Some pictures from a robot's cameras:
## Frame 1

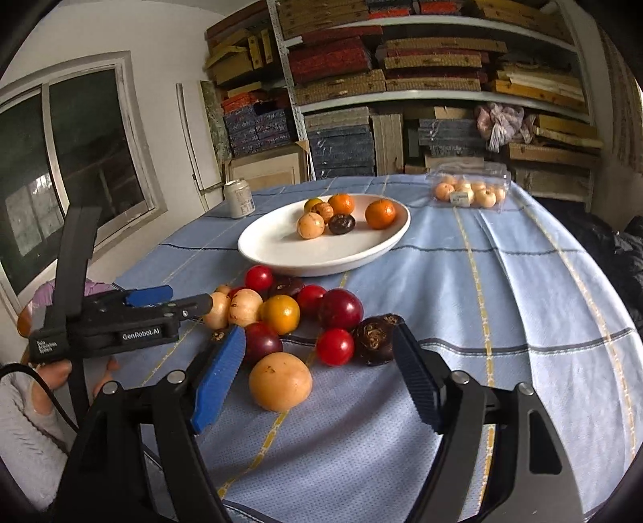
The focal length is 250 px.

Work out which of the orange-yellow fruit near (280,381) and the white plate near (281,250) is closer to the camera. The orange-yellow fruit.
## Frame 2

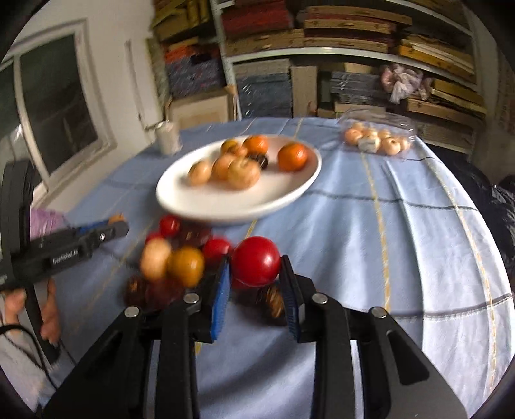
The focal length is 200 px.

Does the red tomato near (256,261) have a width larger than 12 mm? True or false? True.
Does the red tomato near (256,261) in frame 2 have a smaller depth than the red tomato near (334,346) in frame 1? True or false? True.
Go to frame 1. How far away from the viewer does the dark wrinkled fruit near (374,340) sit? Approx. 182 mm.
